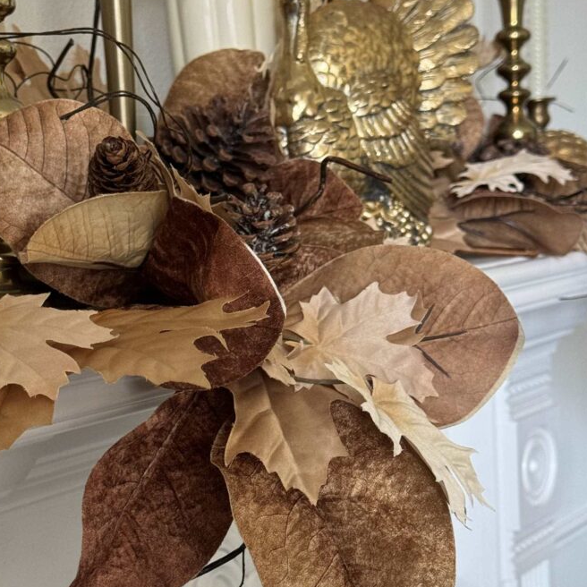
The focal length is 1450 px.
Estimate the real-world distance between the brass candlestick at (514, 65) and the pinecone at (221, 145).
53.8 cm
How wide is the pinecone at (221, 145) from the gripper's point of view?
7.2 cm
